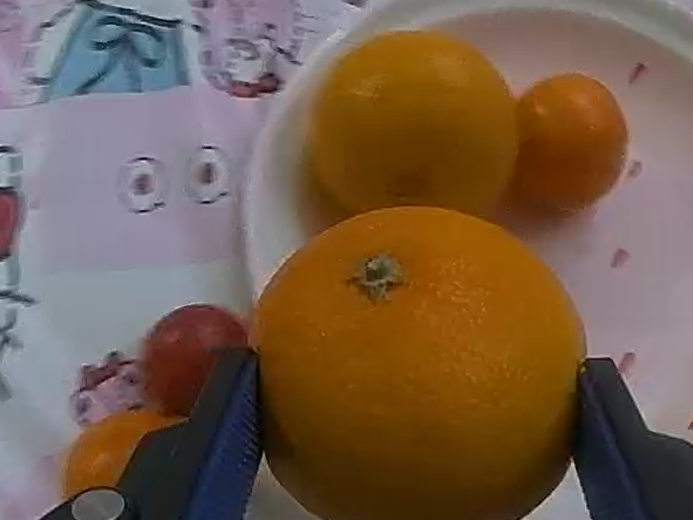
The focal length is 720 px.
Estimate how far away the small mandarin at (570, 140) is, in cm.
23.4
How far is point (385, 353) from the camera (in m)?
0.102
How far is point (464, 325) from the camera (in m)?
0.105
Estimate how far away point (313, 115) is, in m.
0.214
